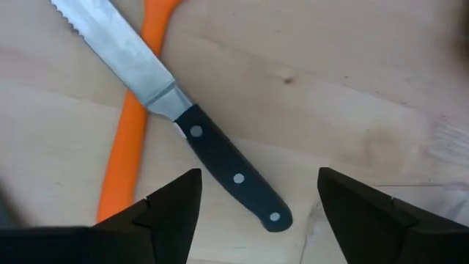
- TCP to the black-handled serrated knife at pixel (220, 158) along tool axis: 1.8 centimetres
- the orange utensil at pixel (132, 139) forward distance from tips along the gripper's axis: 2.3 centimetres
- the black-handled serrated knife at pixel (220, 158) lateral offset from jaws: Left: 1.8 centimetres
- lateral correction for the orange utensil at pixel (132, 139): Left
